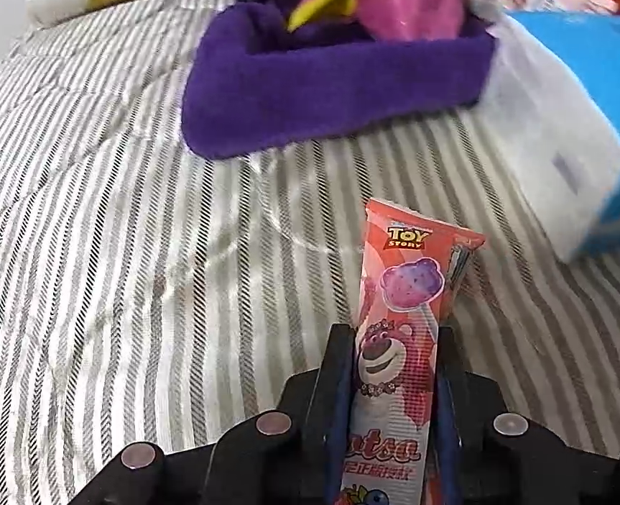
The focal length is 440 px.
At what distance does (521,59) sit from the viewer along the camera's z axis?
135mm

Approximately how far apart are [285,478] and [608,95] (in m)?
0.129

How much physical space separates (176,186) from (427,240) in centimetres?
11.1

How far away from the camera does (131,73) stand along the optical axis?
0.788ft

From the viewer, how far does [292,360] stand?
5.10 inches

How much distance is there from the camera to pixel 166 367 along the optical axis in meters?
0.132

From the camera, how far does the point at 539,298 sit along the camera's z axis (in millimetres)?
129

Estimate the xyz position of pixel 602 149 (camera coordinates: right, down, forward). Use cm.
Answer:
(8.1, -2.9, 10.2)

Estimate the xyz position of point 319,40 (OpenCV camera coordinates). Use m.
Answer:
(0.002, -0.113, 0.220)

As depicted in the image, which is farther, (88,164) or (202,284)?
(88,164)

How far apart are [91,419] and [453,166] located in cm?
16.2

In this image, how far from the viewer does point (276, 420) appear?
0.081m

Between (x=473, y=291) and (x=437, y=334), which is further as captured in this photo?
(x=473, y=291)

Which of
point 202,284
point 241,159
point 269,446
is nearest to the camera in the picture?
point 269,446

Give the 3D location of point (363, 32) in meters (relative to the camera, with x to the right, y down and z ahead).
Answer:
(0.026, -0.120, 0.220)

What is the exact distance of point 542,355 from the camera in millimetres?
118

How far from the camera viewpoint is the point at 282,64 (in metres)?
0.158

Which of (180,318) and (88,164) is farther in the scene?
(88,164)

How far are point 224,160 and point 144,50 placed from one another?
0.450 ft

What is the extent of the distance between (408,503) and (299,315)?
7.0cm

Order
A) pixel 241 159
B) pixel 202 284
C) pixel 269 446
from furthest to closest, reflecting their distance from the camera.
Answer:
pixel 241 159 → pixel 202 284 → pixel 269 446

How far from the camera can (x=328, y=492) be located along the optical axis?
68mm

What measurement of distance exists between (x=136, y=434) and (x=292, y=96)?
5.17 inches
